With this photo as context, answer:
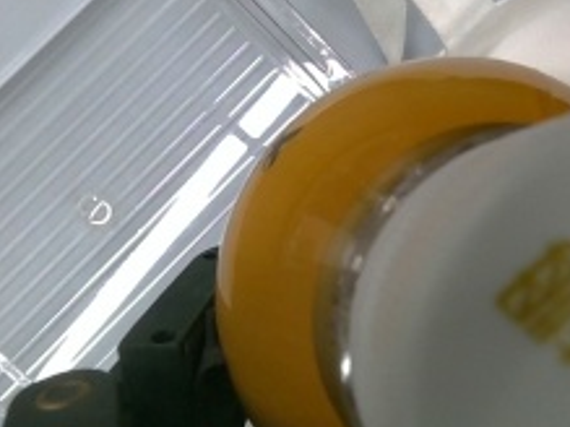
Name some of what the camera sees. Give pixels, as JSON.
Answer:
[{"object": "jar", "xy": [376, 305]}, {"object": "ribbed clear tray", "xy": [48, 173]}]

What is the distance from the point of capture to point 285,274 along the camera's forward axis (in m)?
0.085

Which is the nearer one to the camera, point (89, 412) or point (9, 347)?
point (89, 412)

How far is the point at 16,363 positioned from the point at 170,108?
0.153 m

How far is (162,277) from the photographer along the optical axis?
0.307m

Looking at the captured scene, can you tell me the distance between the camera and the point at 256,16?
0.303 metres

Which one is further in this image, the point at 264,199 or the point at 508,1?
the point at 508,1

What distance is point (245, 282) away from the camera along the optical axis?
88 millimetres

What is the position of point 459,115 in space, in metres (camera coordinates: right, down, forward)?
(0.026, -0.015, 0.083)

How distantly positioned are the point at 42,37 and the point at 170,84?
0.065 metres

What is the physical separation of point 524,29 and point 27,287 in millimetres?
270

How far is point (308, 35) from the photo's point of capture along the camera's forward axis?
11.85 inches

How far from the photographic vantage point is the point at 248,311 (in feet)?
0.287

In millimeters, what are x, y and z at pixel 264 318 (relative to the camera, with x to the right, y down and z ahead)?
(-3, 16, 86)

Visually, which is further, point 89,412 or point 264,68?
point 264,68

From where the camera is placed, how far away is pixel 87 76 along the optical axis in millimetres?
308

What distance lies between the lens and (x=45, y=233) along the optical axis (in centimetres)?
31.0

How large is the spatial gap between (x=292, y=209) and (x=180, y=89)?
23.5cm
